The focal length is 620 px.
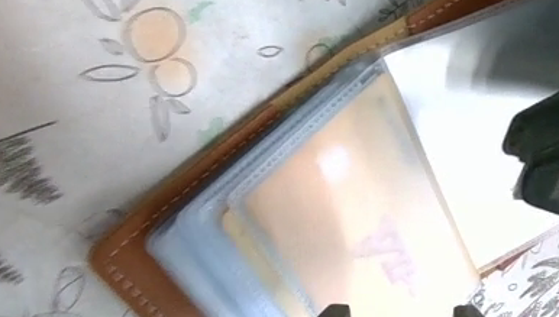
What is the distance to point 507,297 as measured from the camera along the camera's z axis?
0.237 metres

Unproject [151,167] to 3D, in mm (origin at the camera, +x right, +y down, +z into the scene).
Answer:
(-28, 2, 154)

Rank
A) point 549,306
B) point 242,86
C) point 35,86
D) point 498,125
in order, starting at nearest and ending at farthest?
point 35,86, point 242,86, point 498,125, point 549,306

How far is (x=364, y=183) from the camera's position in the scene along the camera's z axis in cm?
16.7

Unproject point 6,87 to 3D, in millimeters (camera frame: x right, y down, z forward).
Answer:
(-51, -13, 136)

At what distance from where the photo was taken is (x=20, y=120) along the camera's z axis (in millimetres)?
139

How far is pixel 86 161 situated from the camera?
146mm

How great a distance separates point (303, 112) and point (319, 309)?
0.053 meters

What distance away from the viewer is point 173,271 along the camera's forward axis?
0.149 metres

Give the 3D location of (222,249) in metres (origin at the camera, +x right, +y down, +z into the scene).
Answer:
(-0.013, 0.022, 0.151)

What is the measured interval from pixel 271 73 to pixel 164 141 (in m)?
0.032

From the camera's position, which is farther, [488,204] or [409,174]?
[488,204]

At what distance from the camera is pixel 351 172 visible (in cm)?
16.4

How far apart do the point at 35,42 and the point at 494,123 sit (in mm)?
121

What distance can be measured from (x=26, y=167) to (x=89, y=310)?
0.119 feet

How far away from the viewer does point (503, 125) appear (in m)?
0.185

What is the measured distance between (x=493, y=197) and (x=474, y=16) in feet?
0.192

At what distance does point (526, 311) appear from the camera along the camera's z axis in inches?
9.72

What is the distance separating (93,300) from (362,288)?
0.069m

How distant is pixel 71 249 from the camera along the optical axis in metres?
0.149

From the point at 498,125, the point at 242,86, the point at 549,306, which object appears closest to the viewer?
the point at 242,86

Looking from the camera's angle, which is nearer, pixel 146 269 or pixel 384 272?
pixel 146 269

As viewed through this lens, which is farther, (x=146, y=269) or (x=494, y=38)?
(x=494, y=38)
